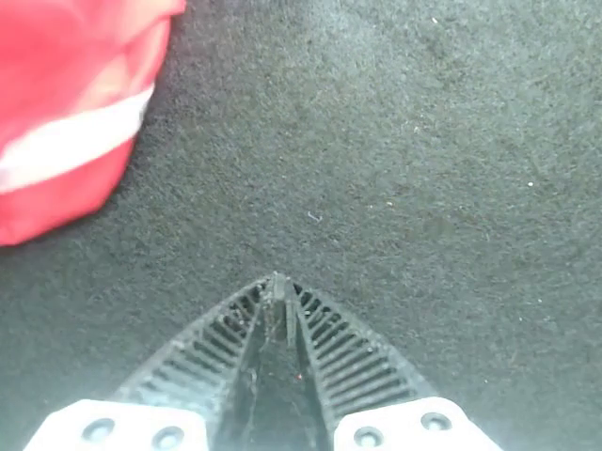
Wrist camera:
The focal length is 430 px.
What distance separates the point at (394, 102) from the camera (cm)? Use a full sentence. The camera is separated from the point at (394, 102) by 15.0 cm.
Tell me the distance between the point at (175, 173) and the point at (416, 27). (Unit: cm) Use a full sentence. A straight line from the point at (175, 173) to the point at (416, 27) would be 10.1 cm long.
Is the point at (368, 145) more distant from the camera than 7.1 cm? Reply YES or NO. YES
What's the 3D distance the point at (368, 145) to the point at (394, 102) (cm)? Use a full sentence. Measured in 3D, the distance from the point at (368, 145) to the point at (394, 102) is 1.7 cm.
